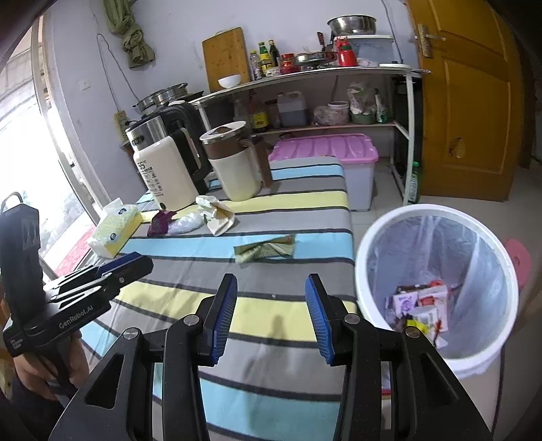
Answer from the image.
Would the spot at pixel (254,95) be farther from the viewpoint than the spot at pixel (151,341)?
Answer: yes
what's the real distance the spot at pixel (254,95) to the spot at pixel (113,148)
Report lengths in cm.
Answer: roughly 103.1 cm
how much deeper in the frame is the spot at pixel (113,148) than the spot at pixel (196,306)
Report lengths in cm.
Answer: roughly 84.4 cm
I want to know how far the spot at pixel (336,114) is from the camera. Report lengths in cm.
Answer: roughly 99.1 cm
